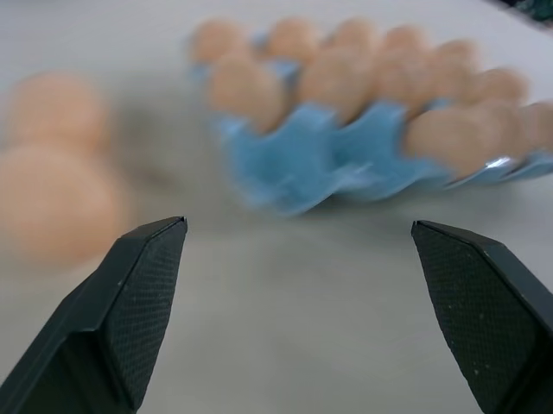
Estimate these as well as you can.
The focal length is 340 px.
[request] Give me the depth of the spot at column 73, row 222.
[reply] 4.8 inches
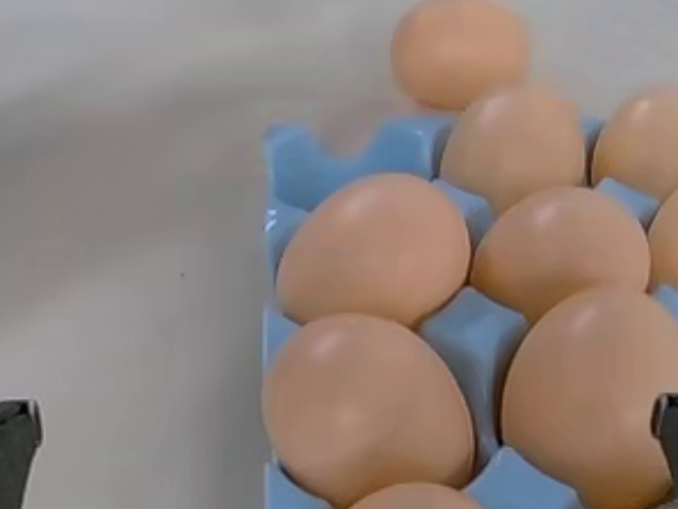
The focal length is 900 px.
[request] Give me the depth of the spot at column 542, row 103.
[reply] 10.4 inches
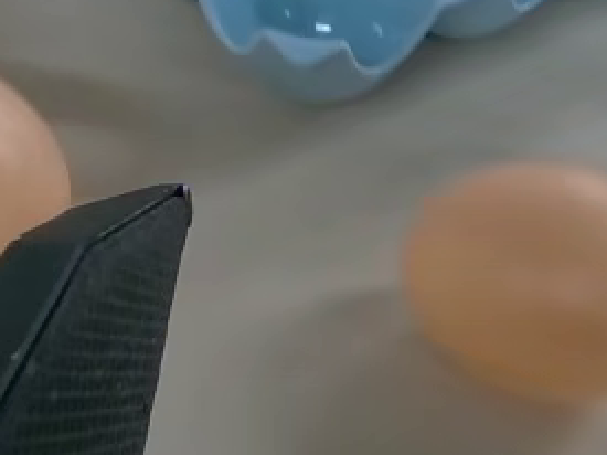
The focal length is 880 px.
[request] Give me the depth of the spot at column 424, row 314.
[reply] 5.8 inches
